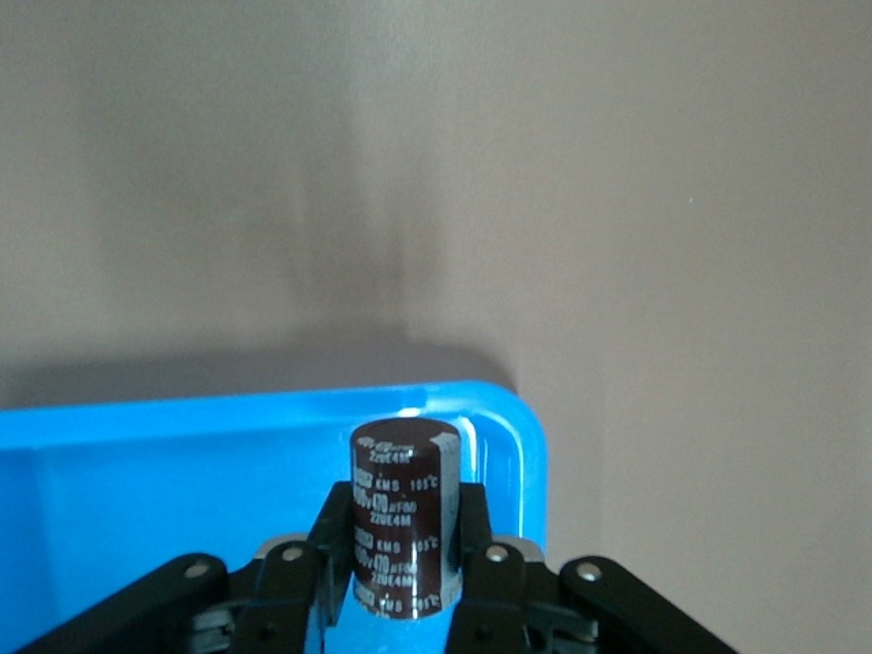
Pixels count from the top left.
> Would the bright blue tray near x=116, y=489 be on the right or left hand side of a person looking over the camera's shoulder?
left
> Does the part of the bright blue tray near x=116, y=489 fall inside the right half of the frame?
no
